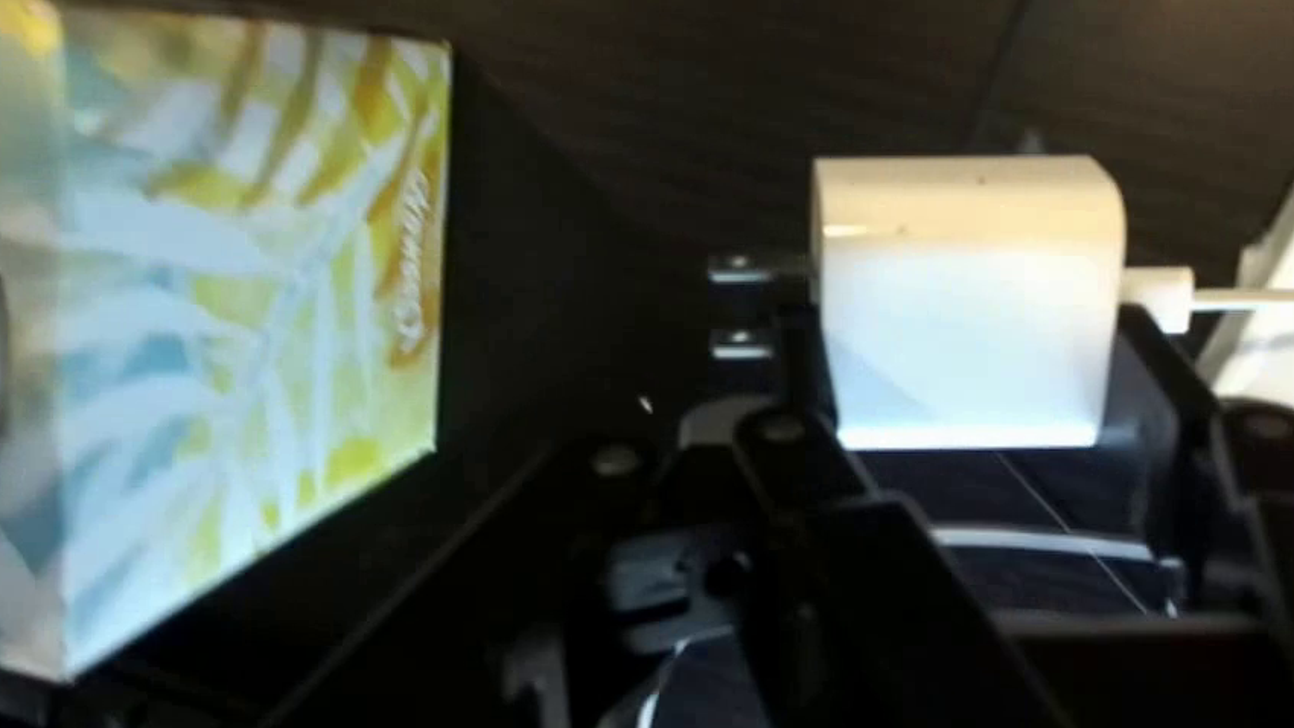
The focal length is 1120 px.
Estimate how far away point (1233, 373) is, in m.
0.27
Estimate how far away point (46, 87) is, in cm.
17.4
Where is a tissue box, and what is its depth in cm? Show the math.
Location: (178, 163)
Edges: (87, 666), (118, 0)
Span in the image = sqrt((118 - 87)^2 + (666 - 0)^2) = 667 px
Physical span ≈ 11.7 cm
Distance from the camera = focal length * physical span / span in the image = 1120 * 11.7 / 667 = 19.6 cm
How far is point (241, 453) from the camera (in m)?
0.23
